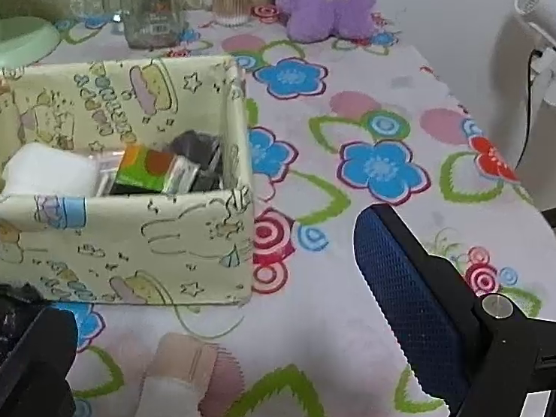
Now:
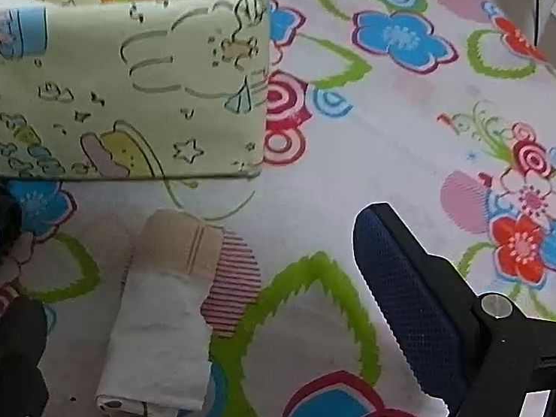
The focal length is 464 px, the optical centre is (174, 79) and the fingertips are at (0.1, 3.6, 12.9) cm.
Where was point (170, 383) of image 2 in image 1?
out of view
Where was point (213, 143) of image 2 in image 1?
[211, 284]
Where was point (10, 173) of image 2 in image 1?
[52, 297]
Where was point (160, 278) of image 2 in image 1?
[169, 384]
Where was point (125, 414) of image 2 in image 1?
out of view
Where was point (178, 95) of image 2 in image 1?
[184, 256]
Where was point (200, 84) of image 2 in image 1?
[201, 249]
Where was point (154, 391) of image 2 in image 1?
out of view
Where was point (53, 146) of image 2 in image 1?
[88, 283]
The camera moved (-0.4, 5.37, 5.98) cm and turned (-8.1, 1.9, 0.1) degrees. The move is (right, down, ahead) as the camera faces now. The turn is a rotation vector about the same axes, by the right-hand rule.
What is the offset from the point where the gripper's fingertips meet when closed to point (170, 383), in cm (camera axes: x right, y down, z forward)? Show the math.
Match in image 1: out of view, so can't triangulate
Depth by eye ≈ 13.0 cm
Right of the camera ≈ -0.1 cm
Down from the camera ≈ 10.1 cm
Offset = (right, down, depth) - fingertips = (-0.1, 10.1, 13.0) - (0.1, 3.6, 12.9) = (-0.2, 6.5, 0.1) cm
If I closed now, would that point be between the fingertips? no
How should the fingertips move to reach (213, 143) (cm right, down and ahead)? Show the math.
Match in image 1: (211, 284)
Lens distortion: too large to triangulate
Depth by eye ≈ 20.2 cm
Right of the camera = (x - centre x) × depth / focal length = (213 - 174) × 20.2 / 464 = 1.7 cm
Down from the camera = (y - centre y) × depth / focal length = (143 - 79) × 20.2 / 464 = 2.8 cm
Offset = (right, down, depth) - fingertips = (1.7, 2.8, 20.2) - (0.1, 3.6, 12.9) = (1.6, -0.8, 7.3) cm
If I closed now, would that point be between the fingertips? no
